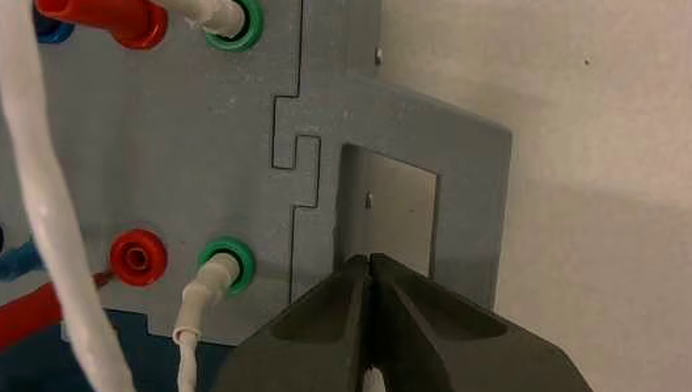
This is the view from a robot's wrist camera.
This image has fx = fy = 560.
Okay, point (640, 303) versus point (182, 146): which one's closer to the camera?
point (182, 146)
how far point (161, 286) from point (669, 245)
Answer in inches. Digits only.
6.9
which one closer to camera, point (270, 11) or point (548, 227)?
point (270, 11)
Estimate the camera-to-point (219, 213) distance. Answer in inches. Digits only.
5.3
